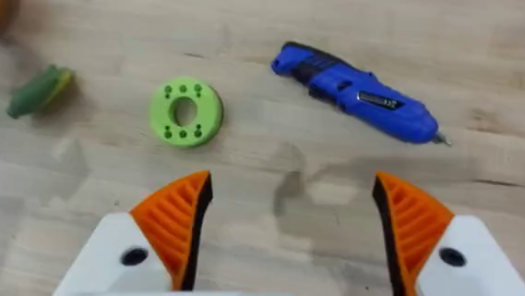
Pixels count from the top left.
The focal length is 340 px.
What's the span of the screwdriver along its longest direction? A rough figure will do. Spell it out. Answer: twenty-two centimetres
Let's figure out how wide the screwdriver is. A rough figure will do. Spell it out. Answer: five centimetres
